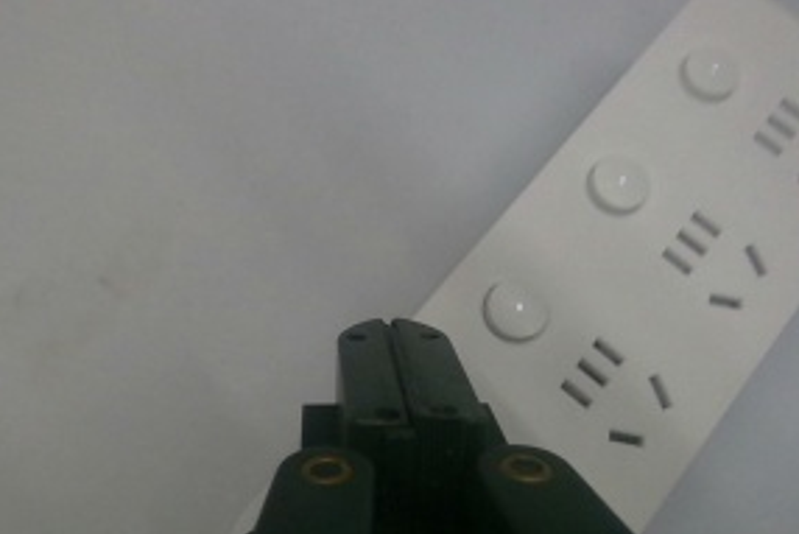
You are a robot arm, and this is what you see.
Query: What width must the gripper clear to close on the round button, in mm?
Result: The round button measures 15 millimeters across.
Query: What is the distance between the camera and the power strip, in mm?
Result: The estimated depth of the power strip from the camera is 143 millimeters.
